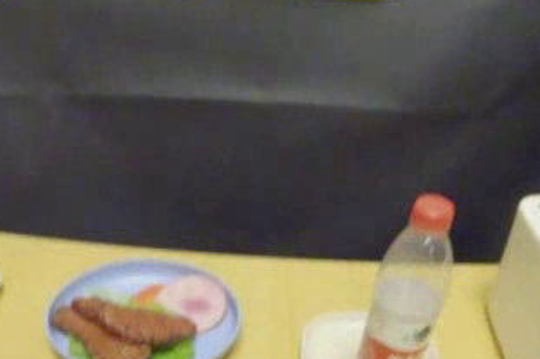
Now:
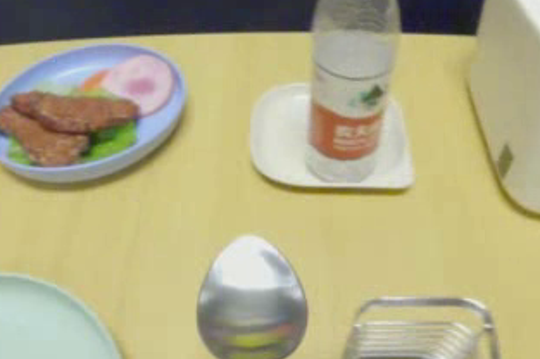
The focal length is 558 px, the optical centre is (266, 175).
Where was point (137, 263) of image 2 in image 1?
out of view
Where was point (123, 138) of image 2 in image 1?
[182, 351]
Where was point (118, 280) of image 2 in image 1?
out of view
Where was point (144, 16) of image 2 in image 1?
[186, 225]
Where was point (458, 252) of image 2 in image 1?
out of view
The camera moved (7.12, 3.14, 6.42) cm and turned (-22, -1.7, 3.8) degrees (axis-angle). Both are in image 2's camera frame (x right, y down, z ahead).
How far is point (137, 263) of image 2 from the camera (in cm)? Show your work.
Same point in image 1: out of view, so can't triangulate
Depth by eye ≈ 41.2 cm
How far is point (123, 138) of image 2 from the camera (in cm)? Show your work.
Same point in image 1: (182, 351)
Lens distortion: too large to triangulate
Depth by eye ≈ 50.4 cm
